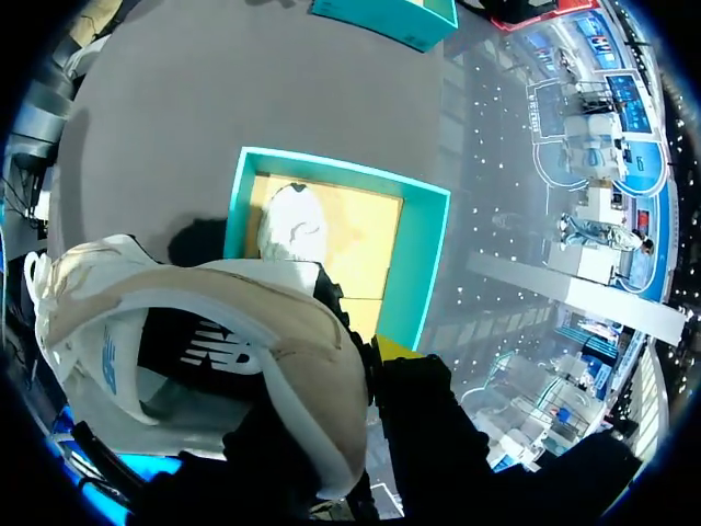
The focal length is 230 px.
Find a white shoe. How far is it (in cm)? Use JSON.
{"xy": [292, 230], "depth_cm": 32.1}
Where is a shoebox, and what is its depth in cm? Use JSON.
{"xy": [386, 218], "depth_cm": 44.7}
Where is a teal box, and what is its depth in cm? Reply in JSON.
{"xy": [427, 202], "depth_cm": 37.7}
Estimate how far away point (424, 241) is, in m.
0.375
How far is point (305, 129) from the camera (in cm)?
37.2
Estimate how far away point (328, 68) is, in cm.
35.8
